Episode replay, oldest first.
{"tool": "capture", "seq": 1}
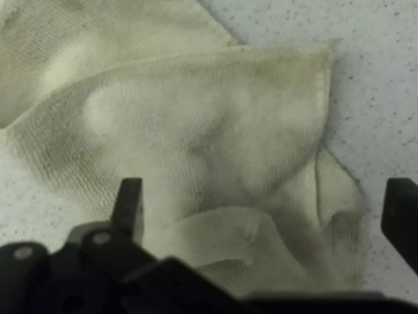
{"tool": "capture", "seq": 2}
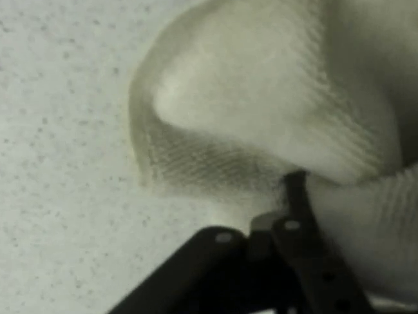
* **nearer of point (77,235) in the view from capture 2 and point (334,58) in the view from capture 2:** point (334,58) in the view from capture 2
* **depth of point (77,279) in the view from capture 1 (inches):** 4.4
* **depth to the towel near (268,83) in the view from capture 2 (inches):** 5.0
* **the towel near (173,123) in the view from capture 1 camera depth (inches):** 8.4
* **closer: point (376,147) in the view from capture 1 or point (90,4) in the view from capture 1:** point (90,4) in the view from capture 1
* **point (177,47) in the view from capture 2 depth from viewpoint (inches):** 5.2
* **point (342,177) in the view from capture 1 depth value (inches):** 9.5
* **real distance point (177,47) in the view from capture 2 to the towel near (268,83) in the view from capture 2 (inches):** 1.1
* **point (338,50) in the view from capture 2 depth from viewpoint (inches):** 4.7
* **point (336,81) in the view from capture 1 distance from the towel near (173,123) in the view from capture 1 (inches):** 3.4
